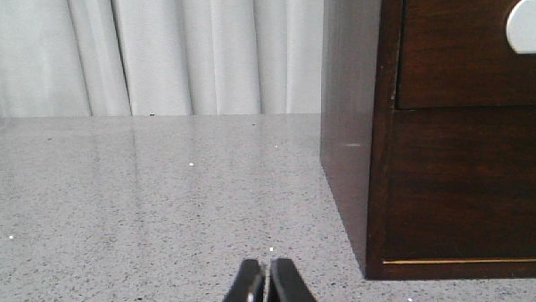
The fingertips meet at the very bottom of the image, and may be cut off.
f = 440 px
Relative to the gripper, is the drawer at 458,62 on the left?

no

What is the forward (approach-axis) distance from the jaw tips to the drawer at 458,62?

Close to 155 millimetres.

